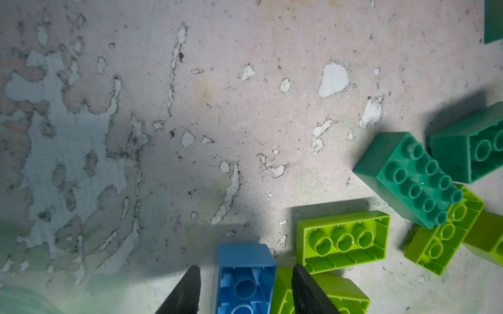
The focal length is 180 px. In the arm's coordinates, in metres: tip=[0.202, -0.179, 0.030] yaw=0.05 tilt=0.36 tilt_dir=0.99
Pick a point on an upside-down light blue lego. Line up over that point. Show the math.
Upside-down light blue lego: pixel (245, 277)
Spot straight below the gripper: (242, 271)
Offset right in the image ≈ 0.001 m
Offset up in the image ≈ -0.002 m
Image right, in the arm's axes = (cos(yaw), sin(yaw)) = (cos(0.05), sin(0.05)) = (0.999, 0.050)
Image up, in the arm's axes = (-sin(yaw), cos(yaw)) = (-0.050, 0.999)
Move = offset right × image right + offset up × image up = 0.001 × (0.999, 0.050) + (-0.002) × (-0.050, 0.999) = (0.001, -0.002) m
Target = tip + move = (0.202, -0.179) + (0.001, -0.002) = (0.203, -0.181) m
Length of the move = √(0.001² + (-0.002)²) = 0.002 m
Lined up to begin with (within 0.02 m)? 0.002 < 0.02, so yes
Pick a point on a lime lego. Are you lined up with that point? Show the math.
Lime lego: pixel (339, 286)
Spot straight below the gripper: (242, 271)
Offset right in the image ≈ 0.071 m
Offset up in the image ≈ -0.029 m
Image right, in the arm's axes = (cos(yaw), sin(yaw)) = (cos(0.05), sin(0.05)) = (0.999, 0.050)
Image up, in the arm's axes = (-sin(yaw), cos(yaw)) = (-0.050, 0.999)
Move = offset right × image right + offset up × image up = 0.071 × (0.999, 0.050) + (-0.029) × (-0.050, 0.999) = (0.072, -0.025) m
Target = tip + move = (0.202, -0.179) + (0.072, -0.025) = (0.274, -0.204) m
Length of the move = √(0.072² + (-0.025)²) = 0.076 m
Lined up (within 0.02 m)? 0.076 ≥ 0.02, so no
